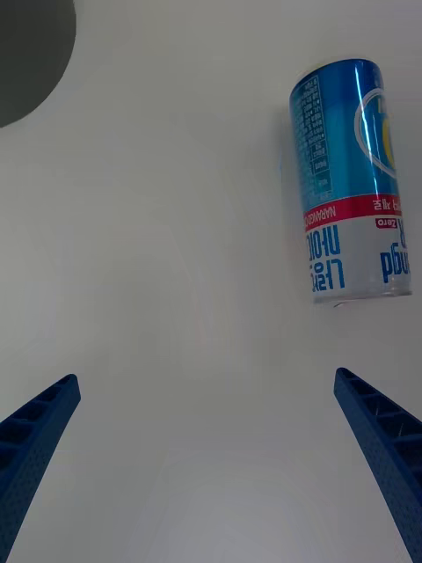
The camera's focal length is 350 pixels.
Operator: Determine the length of the can.
Robot: 12.8 centimetres
Operator: Estimate how far from the lens the can is.
Robot: 17.9 centimetres
